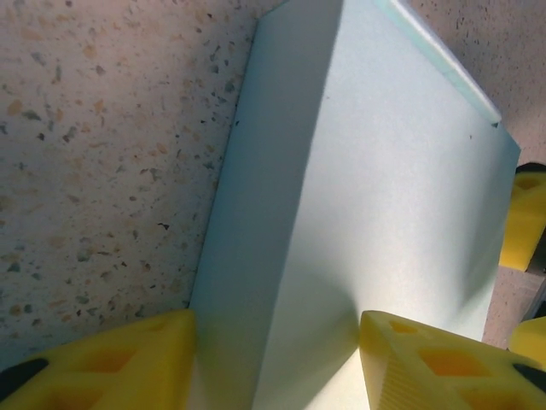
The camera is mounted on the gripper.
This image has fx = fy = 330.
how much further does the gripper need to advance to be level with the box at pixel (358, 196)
11 millimetres
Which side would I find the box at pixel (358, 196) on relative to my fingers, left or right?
Right
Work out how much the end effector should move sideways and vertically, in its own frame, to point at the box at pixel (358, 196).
Right 21 millimetres / up 35 millimetres
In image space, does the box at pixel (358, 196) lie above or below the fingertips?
Above
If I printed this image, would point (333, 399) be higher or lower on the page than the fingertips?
Lower
